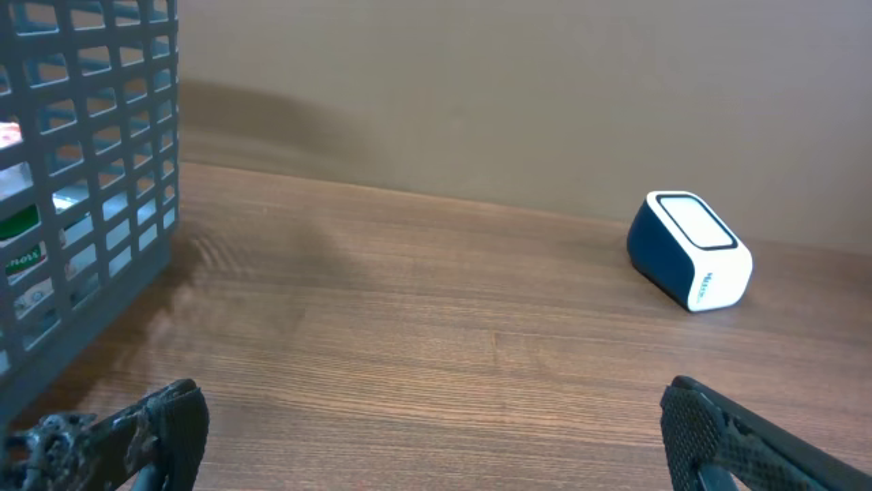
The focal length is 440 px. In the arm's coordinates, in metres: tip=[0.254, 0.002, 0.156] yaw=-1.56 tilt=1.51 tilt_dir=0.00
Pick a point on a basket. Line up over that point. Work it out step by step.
Basket: at (79, 247)
Where the gripper would land: below the image
Error right in the image ≈ -0.209 m
Error up in the image ≈ 0.168 m
Image right, in the arm's axes = (cos(yaw), sin(yaw)) = (cos(-1.56), sin(-1.56)) = (0.011, -1.000)
Image up, in the arm's axes = (-sin(yaw), cos(yaw)) = (1.000, 0.011)
Move = error right · image right + error up · image up = -0.209 · (0.011, -1.000) + 0.168 · (1.000, 0.011) = (0.166, 0.211) m
Target = tip + move = (0.254, 0.002) + (0.166, 0.211) = (0.420, 0.213) m
Distance to move = √(0.166² + 0.211²) = 0.268 m
Lined up before moving (within 0.02 m)? 0.268 ≥ 0.02, so no
